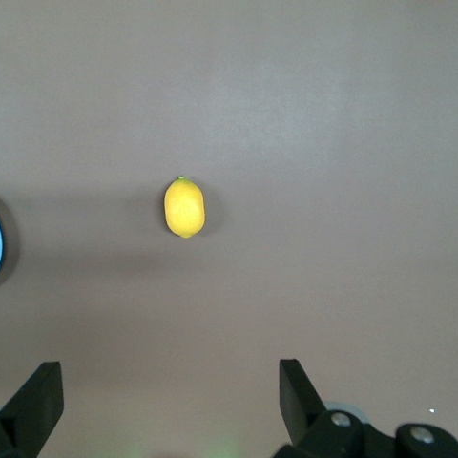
Query: how far is the yellow lemon @ (185, 207) in front of gripper along the direction its pointing
A rough figure will do.
Result: approximately 38 centimetres
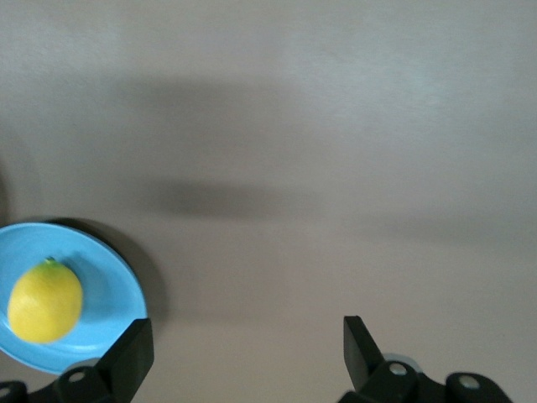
Query: how far is the lemon @ (45, 300) in front of gripper along the direction its pointing
A rough figure will do.
Result: approximately 15 centimetres
